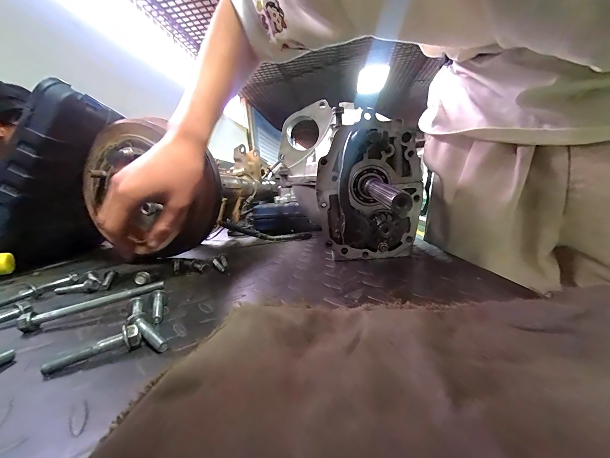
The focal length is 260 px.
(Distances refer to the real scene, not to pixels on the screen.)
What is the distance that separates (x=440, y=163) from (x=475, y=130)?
6.1 cm

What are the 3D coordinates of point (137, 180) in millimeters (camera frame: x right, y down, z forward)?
(-175, -51, 274)

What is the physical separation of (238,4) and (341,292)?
0.353 metres

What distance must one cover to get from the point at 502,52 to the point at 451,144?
4.84 inches

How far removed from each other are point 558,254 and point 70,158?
0.779 meters

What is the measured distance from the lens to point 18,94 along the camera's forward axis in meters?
1.121

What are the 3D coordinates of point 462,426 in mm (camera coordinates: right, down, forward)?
(54, 68, 90)

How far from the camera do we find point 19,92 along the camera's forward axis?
3.713 feet

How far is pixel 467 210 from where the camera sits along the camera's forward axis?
372 millimetres

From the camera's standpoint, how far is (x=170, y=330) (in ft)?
0.653

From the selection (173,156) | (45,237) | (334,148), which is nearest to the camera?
(173,156)

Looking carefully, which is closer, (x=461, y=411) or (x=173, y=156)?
(x=461, y=411)

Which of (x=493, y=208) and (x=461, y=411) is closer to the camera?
(x=461, y=411)

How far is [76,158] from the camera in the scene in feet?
1.442

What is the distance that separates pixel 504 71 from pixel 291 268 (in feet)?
1.245

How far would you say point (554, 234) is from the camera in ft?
1.181

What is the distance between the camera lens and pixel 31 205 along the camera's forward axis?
1.334ft

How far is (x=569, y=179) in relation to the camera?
32.9 centimetres

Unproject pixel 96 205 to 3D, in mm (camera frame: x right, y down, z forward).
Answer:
(-347, -39, 438)

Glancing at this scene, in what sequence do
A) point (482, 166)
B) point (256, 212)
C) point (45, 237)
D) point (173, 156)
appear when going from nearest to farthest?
point (173, 156), point (482, 166), point (45, 237), point (256, 212)

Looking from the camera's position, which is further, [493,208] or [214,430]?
[493,208]

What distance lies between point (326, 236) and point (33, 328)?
297 millimetres

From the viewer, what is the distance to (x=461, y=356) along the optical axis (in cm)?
12.1
